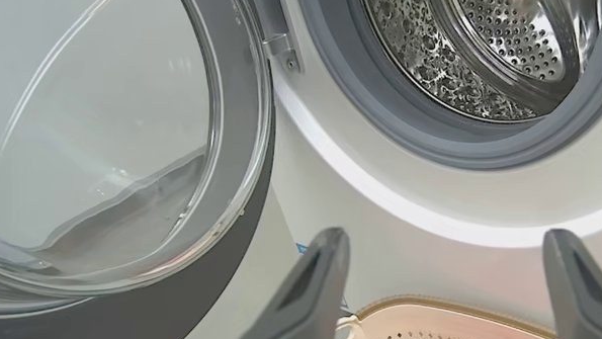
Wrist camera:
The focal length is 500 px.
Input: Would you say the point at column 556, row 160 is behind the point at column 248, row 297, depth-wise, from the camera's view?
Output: No.
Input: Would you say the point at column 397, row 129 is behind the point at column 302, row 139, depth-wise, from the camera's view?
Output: No.
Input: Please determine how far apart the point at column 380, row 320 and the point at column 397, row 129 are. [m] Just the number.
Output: 0.220
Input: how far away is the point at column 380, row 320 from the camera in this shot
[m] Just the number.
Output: 0.556
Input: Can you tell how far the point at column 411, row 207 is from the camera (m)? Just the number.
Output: 0.533
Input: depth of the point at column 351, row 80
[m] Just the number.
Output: 0.508
